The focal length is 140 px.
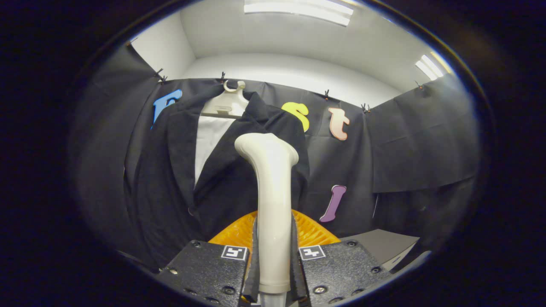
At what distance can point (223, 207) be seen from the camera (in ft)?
0.70

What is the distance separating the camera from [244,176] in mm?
241

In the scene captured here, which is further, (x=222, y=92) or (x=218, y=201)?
(x=222, y=92)

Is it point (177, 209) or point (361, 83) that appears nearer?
point (177, 209)

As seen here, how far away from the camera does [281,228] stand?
0.297 ft

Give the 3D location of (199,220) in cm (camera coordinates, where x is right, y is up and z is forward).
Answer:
(-14.1, -13.6, 19.2)

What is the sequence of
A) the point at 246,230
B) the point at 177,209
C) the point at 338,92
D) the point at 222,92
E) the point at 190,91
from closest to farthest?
1. the point at 246,230
2. the point at 177,209
3. the point at 222,92
4. the point at 190,91
5. the point at 338,92

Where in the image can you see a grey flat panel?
(384,245)

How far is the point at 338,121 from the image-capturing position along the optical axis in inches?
34.54

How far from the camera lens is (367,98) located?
126.9cm

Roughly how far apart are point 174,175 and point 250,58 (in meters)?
1.97

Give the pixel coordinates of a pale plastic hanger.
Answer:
(226, 104)

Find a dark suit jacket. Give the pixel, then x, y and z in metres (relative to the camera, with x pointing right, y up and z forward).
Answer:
(170, 171), at (-0.210, -0.036, 0.210)

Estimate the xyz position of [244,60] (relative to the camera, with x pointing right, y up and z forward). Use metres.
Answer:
(-0.444, 1.481, 1.378)

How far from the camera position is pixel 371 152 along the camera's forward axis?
0.87 meters

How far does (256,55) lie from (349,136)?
1770mm

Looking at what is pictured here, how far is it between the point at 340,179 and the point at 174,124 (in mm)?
901

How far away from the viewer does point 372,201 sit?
78.9 centimetres

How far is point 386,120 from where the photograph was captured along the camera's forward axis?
2.386 ft

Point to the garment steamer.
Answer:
(272, 192)

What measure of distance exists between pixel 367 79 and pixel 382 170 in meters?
1.66
